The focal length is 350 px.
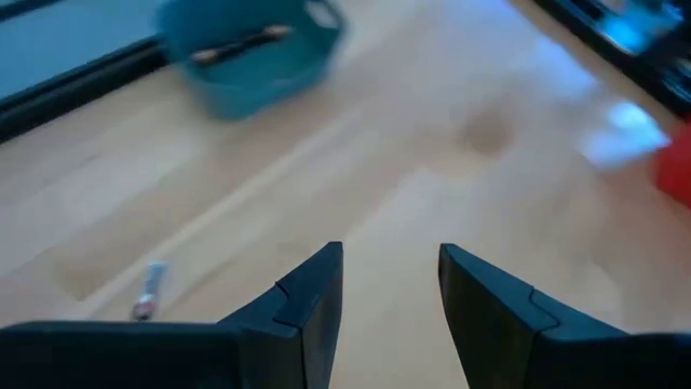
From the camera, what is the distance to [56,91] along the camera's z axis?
28.6 centimetres

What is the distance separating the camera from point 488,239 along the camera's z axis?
33.4cm

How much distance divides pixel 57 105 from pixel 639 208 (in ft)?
1.932

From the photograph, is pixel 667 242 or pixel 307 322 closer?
pixel 307 322

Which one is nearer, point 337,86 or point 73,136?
point 73,136

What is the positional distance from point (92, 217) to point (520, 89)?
46.8 cm

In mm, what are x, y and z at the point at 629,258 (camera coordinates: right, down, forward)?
(293, 63, 361)

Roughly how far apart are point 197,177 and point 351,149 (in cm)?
14.3

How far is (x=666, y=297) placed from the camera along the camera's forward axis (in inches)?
13.81

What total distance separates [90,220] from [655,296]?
1.706 ft

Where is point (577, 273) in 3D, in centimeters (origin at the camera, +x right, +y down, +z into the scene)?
(22.4, 7.4, 33.9)

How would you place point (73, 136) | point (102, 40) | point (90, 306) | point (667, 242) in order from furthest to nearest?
point (667, 242), point (102, 40), point (73, 136), point (90, 306)

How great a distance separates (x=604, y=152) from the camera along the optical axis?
0.417 meters

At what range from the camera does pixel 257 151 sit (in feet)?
1.049

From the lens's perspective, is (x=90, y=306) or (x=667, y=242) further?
(x=667, y=242)

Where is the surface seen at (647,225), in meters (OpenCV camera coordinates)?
(0.332, 0.030, 0.385)

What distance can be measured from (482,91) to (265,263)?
12.52 inches

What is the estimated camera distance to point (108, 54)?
0.305 metres

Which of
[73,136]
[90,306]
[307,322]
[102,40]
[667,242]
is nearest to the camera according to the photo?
[307,322]

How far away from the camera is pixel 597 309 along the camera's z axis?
328mm

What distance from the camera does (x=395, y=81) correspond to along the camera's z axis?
0.392 meters

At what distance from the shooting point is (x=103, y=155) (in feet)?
0.944

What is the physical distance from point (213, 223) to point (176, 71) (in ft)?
0.525
